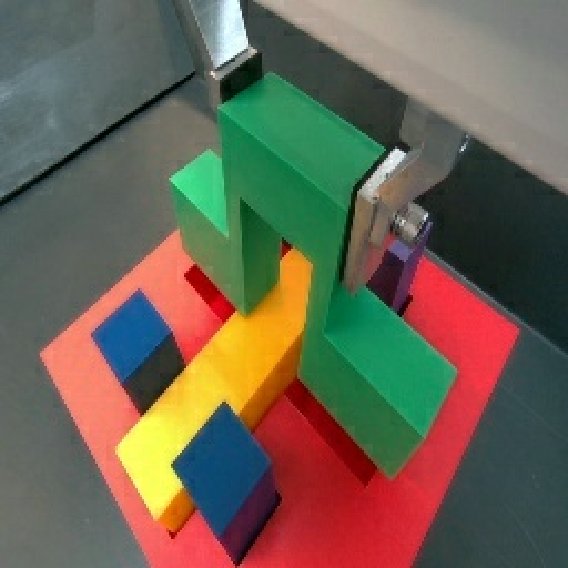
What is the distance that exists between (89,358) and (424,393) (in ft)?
0.670

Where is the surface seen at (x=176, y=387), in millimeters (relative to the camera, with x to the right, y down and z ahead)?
(-55, 42, 187)

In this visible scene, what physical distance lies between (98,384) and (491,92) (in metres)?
0.232

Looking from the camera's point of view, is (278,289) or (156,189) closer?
(278,289)

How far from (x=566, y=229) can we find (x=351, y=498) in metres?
0.211

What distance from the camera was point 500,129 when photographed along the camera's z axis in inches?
2.54

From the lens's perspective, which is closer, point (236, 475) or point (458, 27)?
point (458, 27)

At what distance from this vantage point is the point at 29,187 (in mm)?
387

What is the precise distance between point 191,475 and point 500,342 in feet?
0.662

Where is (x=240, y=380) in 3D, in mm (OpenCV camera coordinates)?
(-20, 40, 188)

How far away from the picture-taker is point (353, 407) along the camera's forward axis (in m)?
0.160

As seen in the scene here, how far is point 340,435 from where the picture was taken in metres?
0.233

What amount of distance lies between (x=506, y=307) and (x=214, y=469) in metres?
0.279

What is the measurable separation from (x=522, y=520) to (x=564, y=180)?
23.9 cm

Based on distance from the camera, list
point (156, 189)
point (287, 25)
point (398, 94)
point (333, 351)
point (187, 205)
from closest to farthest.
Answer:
1. point (333, 351)
2. point (187, 205)
3. point (398, 94)
4. point (287, 25)
5. point (156, 189)

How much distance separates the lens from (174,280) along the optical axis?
25.6 cm

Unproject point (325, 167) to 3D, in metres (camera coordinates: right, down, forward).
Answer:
(0.016, -0.030, 0.118)

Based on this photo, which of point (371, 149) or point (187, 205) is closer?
point (371, 149)

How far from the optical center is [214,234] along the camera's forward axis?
18.5cm

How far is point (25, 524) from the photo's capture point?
232 millimetres

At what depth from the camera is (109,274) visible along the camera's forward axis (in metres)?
0.328

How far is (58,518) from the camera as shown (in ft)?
0.767

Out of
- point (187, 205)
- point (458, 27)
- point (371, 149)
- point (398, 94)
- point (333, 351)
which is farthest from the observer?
point (398, 94)
